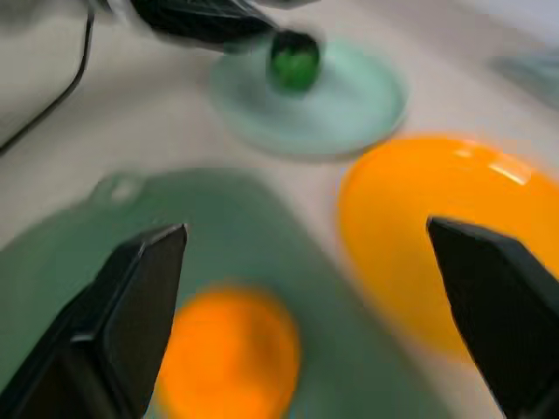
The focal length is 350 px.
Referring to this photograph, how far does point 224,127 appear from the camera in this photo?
1.089ft

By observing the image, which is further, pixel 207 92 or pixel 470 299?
pixel 207 92

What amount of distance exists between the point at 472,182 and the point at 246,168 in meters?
0.201

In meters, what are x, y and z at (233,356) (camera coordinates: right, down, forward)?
(-0.018, 0.066, 0.152)

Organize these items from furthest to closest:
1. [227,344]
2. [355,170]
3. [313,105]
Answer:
[313,105], [355,170], [227,344]

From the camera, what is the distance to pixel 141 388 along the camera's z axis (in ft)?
0.222

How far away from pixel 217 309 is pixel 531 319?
12.9 centimetres

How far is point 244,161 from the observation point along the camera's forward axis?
0.305m

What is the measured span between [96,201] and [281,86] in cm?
20.0

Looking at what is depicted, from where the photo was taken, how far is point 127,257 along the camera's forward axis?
7.0 centimetres

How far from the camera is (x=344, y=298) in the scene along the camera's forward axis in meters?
0.229

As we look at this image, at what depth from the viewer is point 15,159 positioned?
28.6 cm

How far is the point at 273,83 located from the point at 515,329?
353 millimetres

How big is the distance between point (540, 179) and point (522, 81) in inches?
8.16

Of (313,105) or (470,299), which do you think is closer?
(470,299)

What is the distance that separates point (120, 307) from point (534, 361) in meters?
0.075

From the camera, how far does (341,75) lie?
0.398 m

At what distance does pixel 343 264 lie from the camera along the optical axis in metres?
0.247

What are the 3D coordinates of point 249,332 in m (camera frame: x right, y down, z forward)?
(-0.012, 0.057, 0.159)

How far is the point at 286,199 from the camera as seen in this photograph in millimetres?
281

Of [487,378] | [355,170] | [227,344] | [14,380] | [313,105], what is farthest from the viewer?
[313,105]

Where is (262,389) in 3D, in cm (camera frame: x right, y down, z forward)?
(-0.5, 7.7, 14.6)

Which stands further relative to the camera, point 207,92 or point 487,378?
point 207,92
